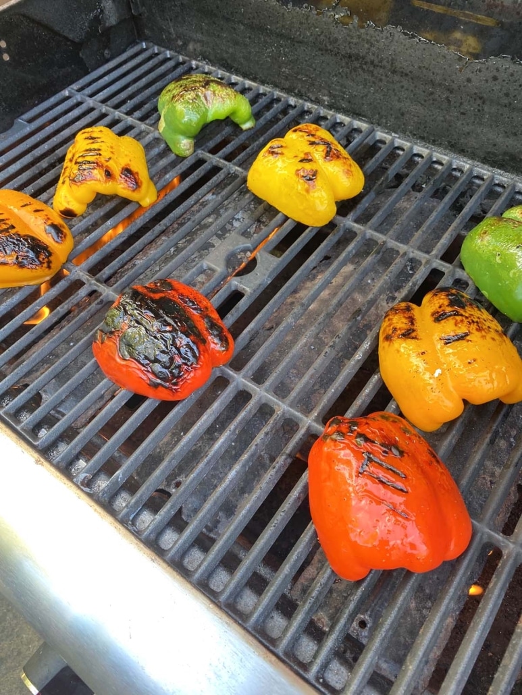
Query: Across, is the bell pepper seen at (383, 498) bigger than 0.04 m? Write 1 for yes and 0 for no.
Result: 1
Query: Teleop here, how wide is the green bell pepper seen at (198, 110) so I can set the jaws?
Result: around 0.077 m
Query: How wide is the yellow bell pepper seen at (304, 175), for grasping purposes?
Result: around 0.088 m
